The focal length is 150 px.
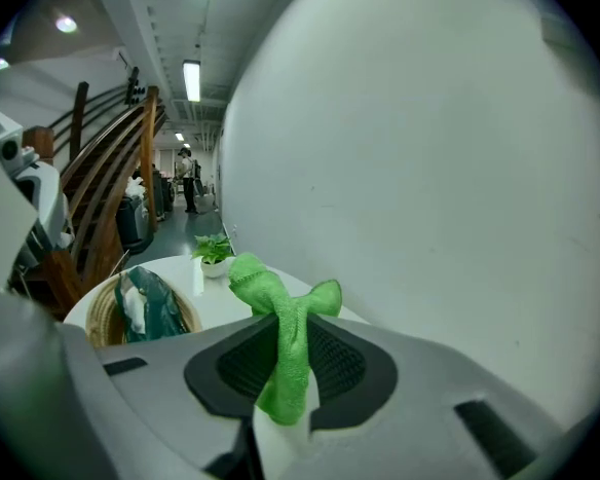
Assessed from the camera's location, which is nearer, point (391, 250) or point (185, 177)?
point (391, 250)

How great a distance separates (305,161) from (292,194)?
123mm

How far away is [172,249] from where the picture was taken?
170.7cm

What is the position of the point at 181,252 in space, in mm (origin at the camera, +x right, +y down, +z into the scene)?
(-1537, 164, 1694)

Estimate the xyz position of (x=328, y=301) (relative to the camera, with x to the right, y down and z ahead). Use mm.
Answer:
(25, 54, 131)

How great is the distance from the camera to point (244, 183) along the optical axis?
1094 mm

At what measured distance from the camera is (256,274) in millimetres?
114

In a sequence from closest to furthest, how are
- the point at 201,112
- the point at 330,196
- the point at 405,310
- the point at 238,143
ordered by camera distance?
1. the point at 405,310
2. the point at 330,196
3. the point at 238,143
4. the point at 201,112

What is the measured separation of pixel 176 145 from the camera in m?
3.121

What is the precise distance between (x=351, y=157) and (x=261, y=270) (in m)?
0.306

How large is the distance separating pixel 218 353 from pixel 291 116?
65.4cm

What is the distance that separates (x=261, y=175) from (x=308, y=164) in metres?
0.428

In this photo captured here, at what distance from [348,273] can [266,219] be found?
1.688 feet

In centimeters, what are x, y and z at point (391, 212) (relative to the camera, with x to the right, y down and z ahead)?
(16.0, -4.8, 24.6)

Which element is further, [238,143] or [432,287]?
[238,143]

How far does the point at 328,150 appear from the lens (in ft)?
1.165

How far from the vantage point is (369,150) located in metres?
0.263

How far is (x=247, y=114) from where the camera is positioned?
0.979 metres

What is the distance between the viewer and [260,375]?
0.079 m

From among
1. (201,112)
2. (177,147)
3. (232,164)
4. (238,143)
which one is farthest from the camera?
(177,147)

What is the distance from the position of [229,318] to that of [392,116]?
0.463m

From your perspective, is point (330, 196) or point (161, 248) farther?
point (161, 248)

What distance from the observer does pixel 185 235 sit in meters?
2.121
